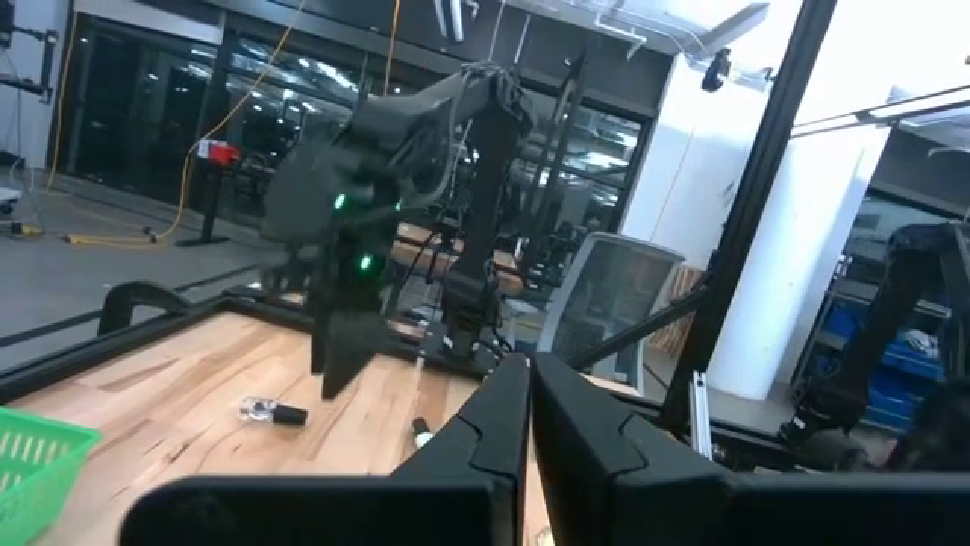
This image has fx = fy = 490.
(1) What is the lateral distance, with direction, from the gripper tips to the basket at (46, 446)?
1. left: 12.0 inches
2. right: 12.0 inches
Solution: 1. left: 12.0 inches
(2) In this picture, how far from the camera is the basket?
1. 8.4 inches
2. 29.5 inches
3. 19.4 inches
4. 12.8 inches
Solution: 4. 12.8 inches
